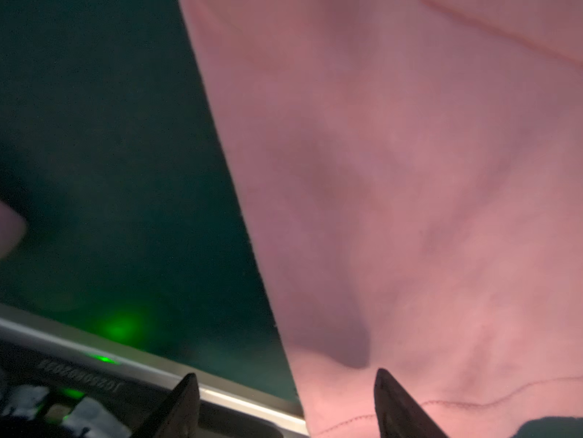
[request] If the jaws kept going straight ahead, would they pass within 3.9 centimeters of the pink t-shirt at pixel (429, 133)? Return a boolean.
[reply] false
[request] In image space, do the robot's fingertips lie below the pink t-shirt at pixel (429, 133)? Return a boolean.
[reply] true
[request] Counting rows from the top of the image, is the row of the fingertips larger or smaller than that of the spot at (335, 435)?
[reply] smaller
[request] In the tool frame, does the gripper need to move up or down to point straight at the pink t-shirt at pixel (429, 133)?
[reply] up
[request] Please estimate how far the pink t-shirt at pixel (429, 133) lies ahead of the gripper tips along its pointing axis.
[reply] around 15 millimeters
